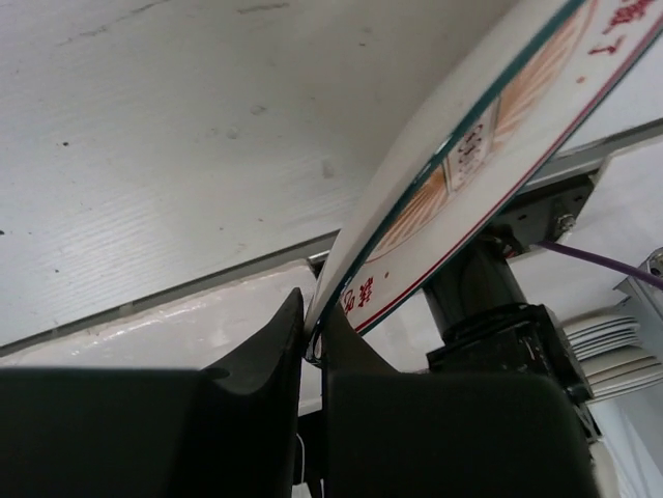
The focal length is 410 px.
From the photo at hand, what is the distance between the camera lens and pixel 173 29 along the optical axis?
128mm

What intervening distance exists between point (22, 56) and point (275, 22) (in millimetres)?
79

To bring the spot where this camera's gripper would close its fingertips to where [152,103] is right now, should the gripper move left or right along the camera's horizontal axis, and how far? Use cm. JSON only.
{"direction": "left", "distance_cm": 6.0}

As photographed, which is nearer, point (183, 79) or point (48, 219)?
point (183, 79)

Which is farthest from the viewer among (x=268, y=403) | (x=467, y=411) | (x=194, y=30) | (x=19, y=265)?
(x=19, y=265)

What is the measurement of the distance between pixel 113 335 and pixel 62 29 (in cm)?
22.5

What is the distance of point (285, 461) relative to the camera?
87 millimetres

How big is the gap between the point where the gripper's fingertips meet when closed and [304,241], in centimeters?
11.2

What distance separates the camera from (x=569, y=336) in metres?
0.63

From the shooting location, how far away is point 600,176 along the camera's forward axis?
0.28m

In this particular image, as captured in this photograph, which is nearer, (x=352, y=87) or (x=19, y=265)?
(x=352, y=87)

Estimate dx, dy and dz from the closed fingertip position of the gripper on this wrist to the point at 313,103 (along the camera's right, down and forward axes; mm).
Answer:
(-1, -79, 18)

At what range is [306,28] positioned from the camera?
139mm

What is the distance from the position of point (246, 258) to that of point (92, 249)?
0.279ft

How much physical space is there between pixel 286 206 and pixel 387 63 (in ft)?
0.30

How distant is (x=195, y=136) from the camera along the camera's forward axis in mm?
166

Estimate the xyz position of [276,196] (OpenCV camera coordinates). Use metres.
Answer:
(-0.029, -0.031, 0.212)

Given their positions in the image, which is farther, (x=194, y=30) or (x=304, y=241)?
(x=304, y=241)

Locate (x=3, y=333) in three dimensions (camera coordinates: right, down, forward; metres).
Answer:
(-0.212, 0.051, 0.259)

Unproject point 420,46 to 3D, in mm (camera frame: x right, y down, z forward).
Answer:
(34, -81, 157)

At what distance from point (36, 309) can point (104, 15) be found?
0.647 feet

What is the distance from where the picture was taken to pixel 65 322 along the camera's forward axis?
0.27 m

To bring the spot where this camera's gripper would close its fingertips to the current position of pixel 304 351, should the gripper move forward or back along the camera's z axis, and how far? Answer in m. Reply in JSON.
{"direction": "back", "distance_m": 0.022}

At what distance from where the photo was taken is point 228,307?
0.30 m

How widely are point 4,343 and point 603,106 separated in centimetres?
39.6

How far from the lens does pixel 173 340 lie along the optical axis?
0.33 m

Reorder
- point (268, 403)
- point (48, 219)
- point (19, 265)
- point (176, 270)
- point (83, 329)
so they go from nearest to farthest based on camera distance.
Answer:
1. point (268, 403)
2. point (48, 219)
3. point (19, 265)
4. point (176, 270)
5. point (83, 329)
